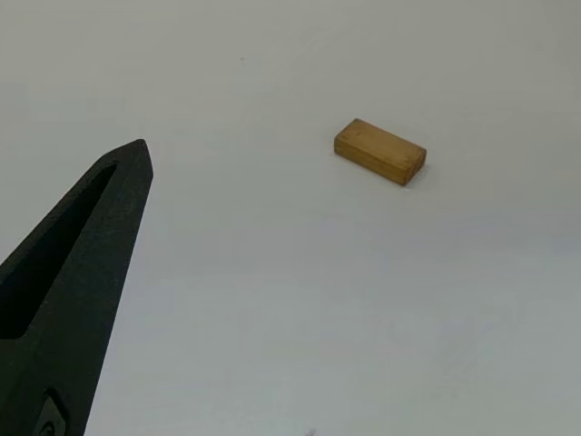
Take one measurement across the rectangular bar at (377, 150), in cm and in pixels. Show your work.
Actual size: about 6.2 cm
Edge pixels: (340, 132), (419, 170)
Size in the image = sqrt((419 - 340)^2 + (170 - 132)^2) = 88 px
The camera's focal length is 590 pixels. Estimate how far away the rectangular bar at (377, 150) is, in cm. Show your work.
Distance = focal length * actual size / size in the image = 590 * 6.2 / 88 = 41.6 cm
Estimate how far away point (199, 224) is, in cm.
37.2
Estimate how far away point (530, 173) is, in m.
0.409
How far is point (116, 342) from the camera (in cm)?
31.0
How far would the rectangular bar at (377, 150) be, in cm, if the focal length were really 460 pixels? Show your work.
Distance = focal length * actual size / size in the image = 460 * 6.2 / 88 = 32.4 cm
